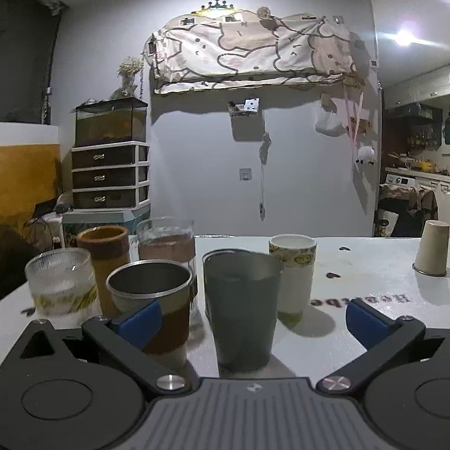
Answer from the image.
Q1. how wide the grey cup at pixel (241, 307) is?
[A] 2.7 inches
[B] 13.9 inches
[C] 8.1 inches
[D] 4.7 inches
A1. [A]

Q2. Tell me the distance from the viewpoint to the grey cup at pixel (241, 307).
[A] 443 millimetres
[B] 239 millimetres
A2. [B]

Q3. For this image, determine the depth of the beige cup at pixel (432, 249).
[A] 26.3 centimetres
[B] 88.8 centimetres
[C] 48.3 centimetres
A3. [C]

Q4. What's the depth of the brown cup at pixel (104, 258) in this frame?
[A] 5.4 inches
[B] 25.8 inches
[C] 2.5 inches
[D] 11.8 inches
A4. [D]

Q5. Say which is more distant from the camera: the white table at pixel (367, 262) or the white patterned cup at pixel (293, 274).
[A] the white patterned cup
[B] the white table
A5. [B]

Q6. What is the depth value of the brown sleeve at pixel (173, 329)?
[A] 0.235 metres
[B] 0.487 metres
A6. [A]

